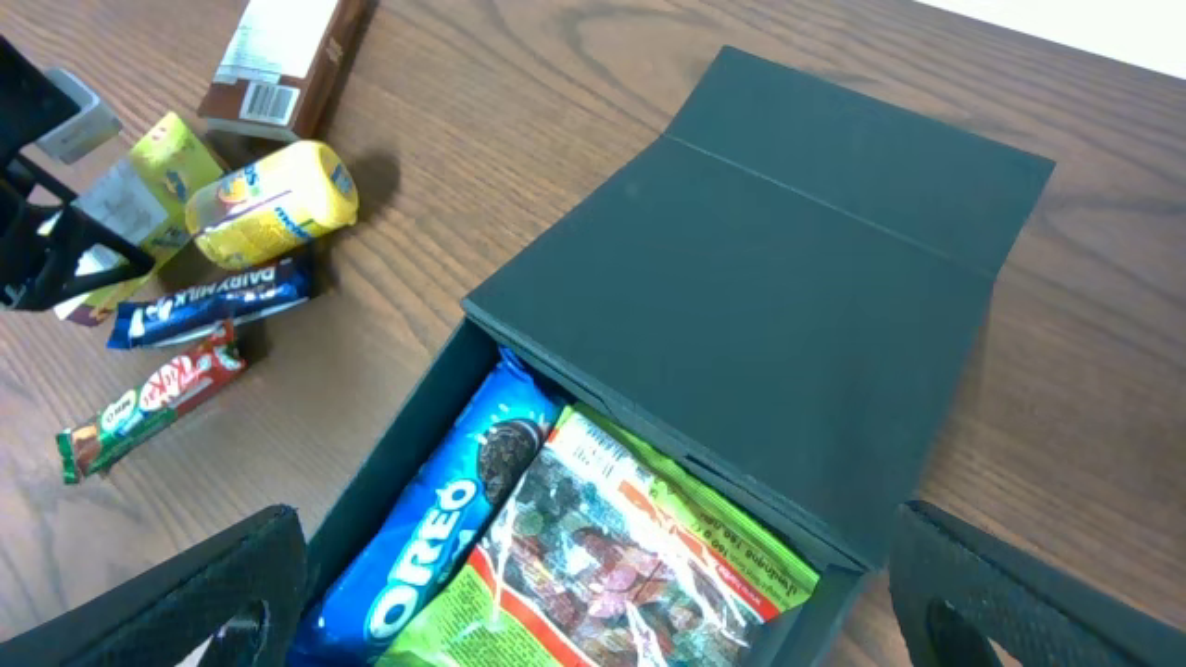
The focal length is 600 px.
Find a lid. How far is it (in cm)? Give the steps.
Location: (751, 293)
Opposite edges: (583, 202), (960, 363)
Size in the image = √((960 − 583)² + (363 − 202)²) = 410 px
True size ≈ 19.8 cm
Distance = focal length × true size / size in the image = 600 × 19.8 / 410 = 29.0 cm
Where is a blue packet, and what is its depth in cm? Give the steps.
Location: (454, 493)
Opposite edges: (396, 504), (465, 555)
Size in the image = √((465 − 396)² + (555 − 504)²) = 86 px
True size ≈ 4.2 cm
Distance = focal length × true size / size in the image = 600 × 4.2 / 86 = 29.3 cm
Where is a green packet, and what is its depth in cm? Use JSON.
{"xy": [623, 573], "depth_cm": 27.9}
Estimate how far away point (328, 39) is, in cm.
43.7
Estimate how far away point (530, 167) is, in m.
0.39
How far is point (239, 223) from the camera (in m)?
0.36
